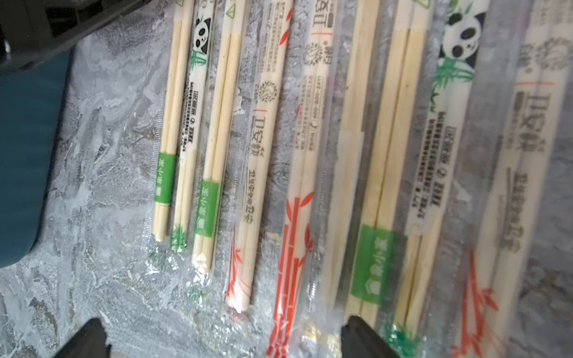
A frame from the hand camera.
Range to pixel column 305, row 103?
Pixel column 305, row 103 sits about 6 in away.
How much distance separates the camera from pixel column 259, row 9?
It's about 6 in away.
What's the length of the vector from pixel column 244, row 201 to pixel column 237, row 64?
~3 in
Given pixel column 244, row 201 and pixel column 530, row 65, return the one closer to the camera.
That would be pixel column 530, row 65.
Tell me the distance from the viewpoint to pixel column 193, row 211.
Roughly 7 in.
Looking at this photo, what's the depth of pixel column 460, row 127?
Estimated at 5 in.
